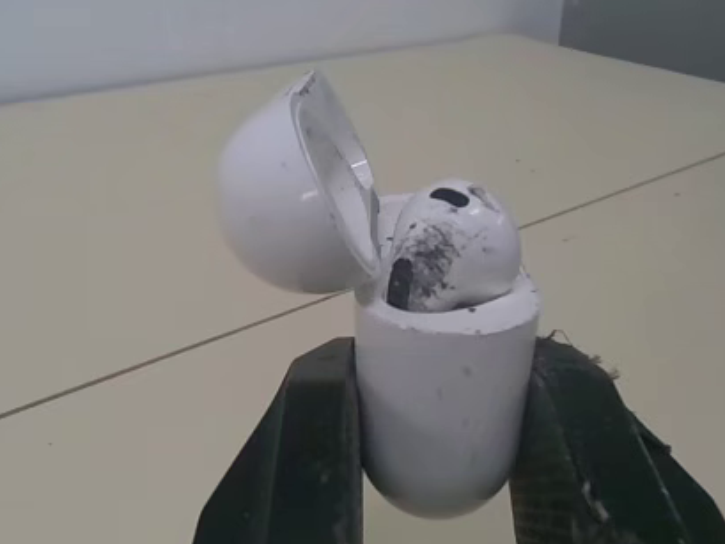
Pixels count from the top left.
Prompt: Tell me the distance from the viewpoint to the rounded lid at (x=284, y=204). In cm, please.
Response: 6.7 cm

Prompt: The rounded lid at (x=284, y=204) is how far from the point at (x=545, y=357) in cm?
Response: 3.5 cm

Prompt: Measured from the camera, is the point at (x=139, y=341) farther than the point at (x=545, y=357)? Answer yes or no.
Response: yes

Prompt: Estimate depth: the point at (x=362, y=369). In cm, please.
Response: 7.7 cm

Prompt: Give an estimate of the distance between the point at (x=362, y=369) and the point at (x=139, y=341). In cm, please.
Response: 22.0 cm

Prompt: Less than 36 cm from the camera: is that where the point at (x=112, y=380) is? Answer yes or no.
Response: yes

Prompt: Is the point at (x=592, y=32) or is the point at (x=529, y=509) the farther one from the camera?
Response: the point at (x=592, y=32)

